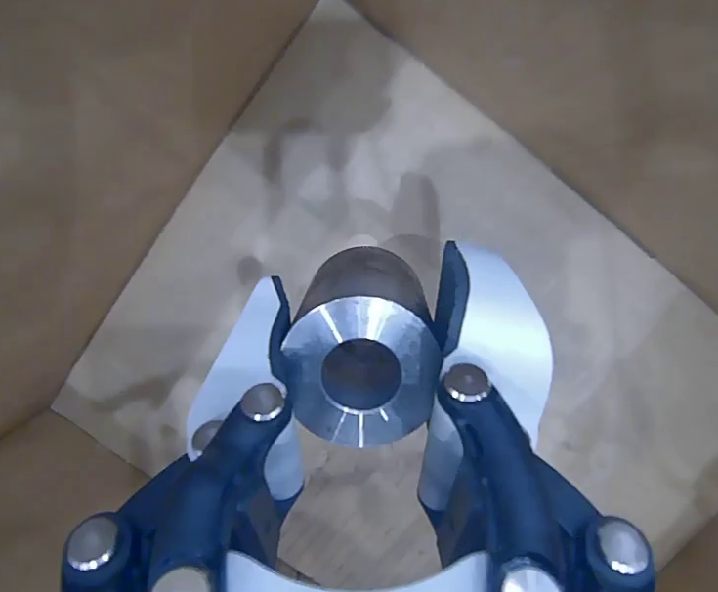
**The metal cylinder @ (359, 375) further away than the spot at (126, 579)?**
Yes.

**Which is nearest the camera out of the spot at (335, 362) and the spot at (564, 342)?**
spot at (335, 362)

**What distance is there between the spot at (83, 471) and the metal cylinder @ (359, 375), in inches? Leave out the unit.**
6.5

